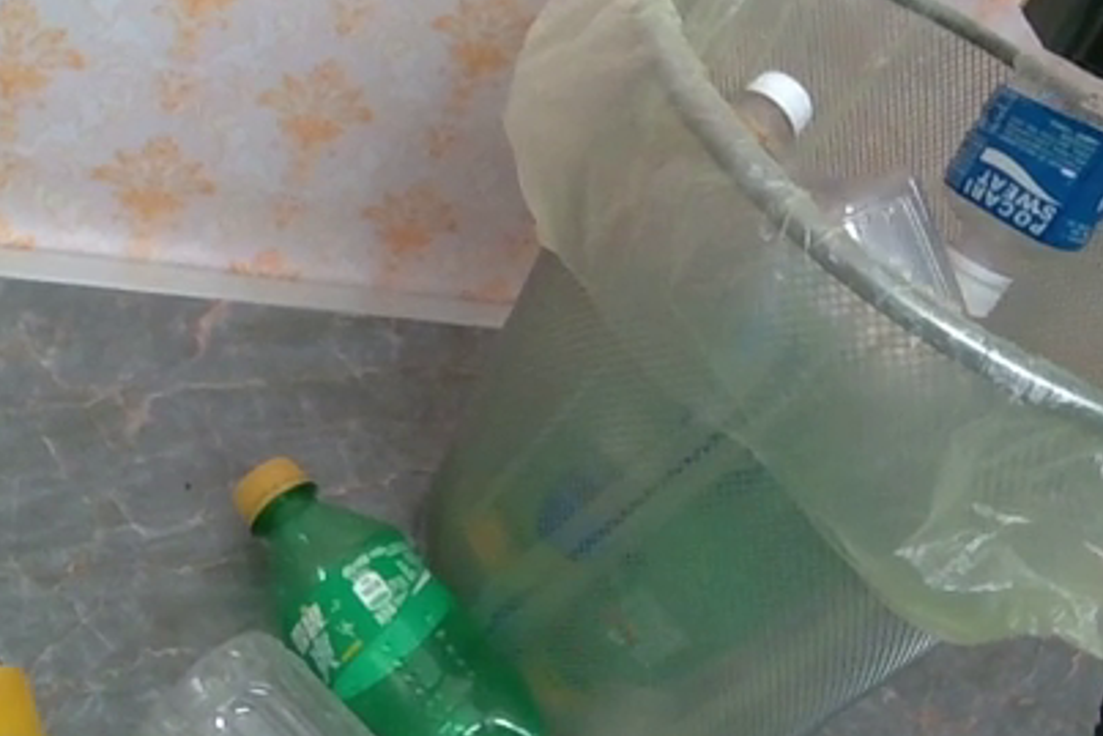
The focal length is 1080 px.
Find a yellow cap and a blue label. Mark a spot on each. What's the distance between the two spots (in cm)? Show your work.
Yellow cap: at (272, 480), depth ≈ 44.5 cm
Blue label: at (1038, 168), depth ≈ 41.5 cm
Difference in the image plane ≈ 32.9 cm
Depth difference = 44.5 − 41.5 = 3.0 cm
Distance = √(difference in the image plane² + depth difference²) = √(32.9² + 3.0²) = 33.0 cm
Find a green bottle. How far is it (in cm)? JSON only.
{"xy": [362, 611], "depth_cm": 40.4}
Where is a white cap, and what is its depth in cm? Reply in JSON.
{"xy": [775, 86], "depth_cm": 46.1}
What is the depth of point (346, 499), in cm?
50.8
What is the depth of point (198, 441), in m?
0.496
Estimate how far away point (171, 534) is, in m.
0.457
